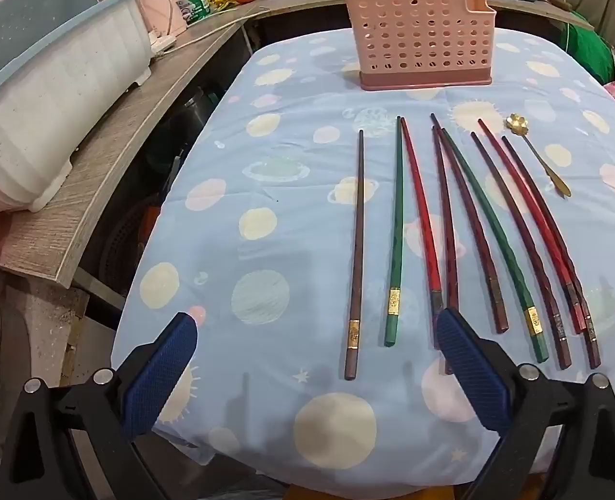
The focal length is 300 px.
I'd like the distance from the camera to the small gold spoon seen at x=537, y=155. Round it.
Approx. 22 centimeters.
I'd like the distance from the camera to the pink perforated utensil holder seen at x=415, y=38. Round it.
Approx. 26 centimeters.
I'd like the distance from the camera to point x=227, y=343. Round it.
Approx. 21 centimeters.
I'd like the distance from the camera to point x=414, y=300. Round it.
Approx. 19 centimeters.
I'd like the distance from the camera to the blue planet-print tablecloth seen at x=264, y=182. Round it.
Approx. 29 centimeters.
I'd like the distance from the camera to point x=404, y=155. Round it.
Approx. 27 centimeters.
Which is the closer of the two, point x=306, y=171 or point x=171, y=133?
Point x=306, y=171.
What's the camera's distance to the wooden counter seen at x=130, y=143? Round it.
Approx. 28 centimeters.
